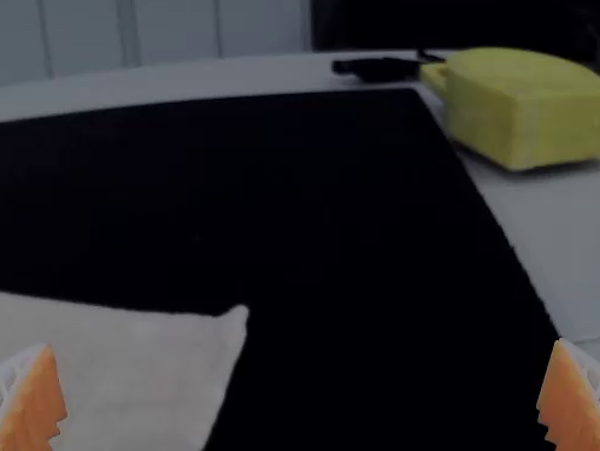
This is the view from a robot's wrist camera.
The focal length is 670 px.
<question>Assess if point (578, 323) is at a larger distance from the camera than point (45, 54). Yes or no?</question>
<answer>No.</answer>
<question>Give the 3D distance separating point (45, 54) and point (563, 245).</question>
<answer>136.9 inches.</answer>
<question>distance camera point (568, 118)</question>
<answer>24.2 inches.</answer>
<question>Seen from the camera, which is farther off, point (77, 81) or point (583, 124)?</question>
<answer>Point (77, 81).</answer>
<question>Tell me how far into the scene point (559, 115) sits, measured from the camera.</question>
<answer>24.0 inches.</answer>
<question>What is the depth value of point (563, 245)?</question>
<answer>20.9 inches.</answer>
